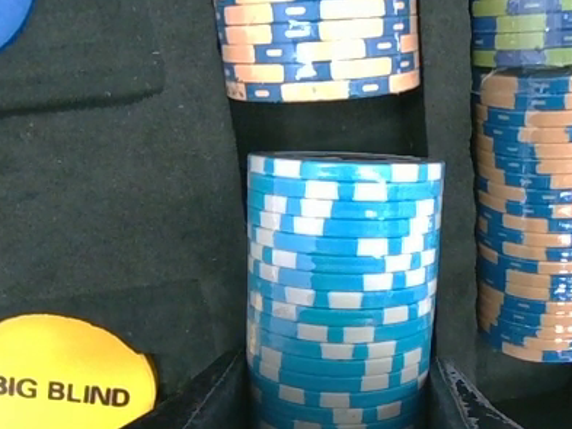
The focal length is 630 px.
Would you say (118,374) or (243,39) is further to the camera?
(118,374)

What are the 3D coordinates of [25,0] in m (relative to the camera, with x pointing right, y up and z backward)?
(-0.053, 0.044, -0.141)

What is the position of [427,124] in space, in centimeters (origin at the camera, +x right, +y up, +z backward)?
(3.1, 2.0, -13.6)

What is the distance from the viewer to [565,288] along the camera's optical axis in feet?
0.439

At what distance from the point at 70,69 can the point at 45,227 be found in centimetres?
3.4

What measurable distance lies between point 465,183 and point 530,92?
25 mm

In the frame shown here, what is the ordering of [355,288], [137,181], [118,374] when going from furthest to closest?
1. [118,374]
2. [137,181]
3. [355,288]

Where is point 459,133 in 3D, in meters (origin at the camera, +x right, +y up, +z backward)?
(0.038, 0.018, -0.136)

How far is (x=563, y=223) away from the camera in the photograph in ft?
0.423

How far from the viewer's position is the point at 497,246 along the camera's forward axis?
0.463 feet

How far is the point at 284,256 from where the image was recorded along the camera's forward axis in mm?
118

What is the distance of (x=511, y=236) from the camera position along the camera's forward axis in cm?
13.7

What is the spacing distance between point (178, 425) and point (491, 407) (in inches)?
2.01

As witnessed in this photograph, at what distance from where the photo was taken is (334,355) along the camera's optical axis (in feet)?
0.382

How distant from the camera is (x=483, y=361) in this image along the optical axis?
183 millimetres

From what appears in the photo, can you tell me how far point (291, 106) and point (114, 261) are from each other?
53mm

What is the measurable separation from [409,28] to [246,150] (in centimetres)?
5.0

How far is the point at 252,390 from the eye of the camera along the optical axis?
13.0 centimetres

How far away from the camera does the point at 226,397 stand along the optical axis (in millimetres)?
115

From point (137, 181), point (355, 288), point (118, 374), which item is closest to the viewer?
point (355, 288)

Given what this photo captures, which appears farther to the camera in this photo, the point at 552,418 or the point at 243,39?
the point at 552,418
